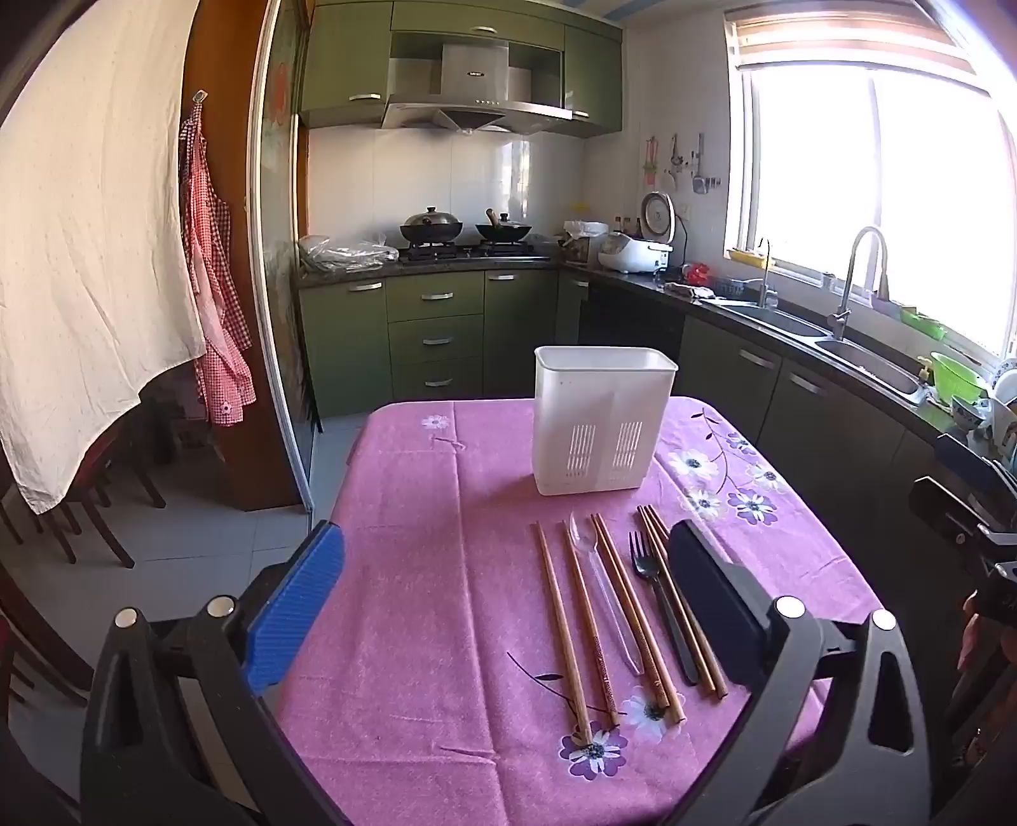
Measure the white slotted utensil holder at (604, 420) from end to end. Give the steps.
Physical size ~ 16.6 cm
Edges: (601, 491), (606, 346)
Size in the image = sqrt((606 - 601)**2 + (491 - 346)**2) = 145 px
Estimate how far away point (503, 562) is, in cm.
35.4
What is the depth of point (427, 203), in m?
1.985
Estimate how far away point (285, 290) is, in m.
1.354
